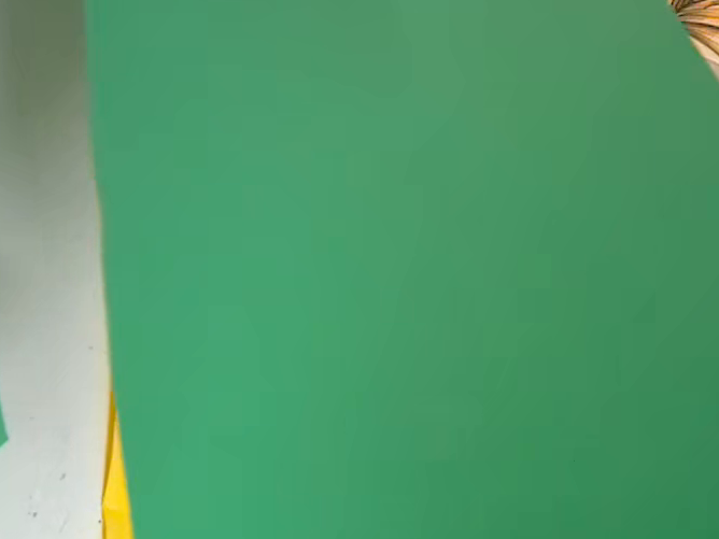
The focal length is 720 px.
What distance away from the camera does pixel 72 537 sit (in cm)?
20.0

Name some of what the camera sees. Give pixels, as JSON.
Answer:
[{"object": "paper", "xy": [493, 443]}]

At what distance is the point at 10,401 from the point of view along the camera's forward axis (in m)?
0.153

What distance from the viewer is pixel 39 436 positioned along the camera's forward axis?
16.8cm

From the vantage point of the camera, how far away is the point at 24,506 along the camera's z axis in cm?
17.1

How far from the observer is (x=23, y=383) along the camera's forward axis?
15.6 cm
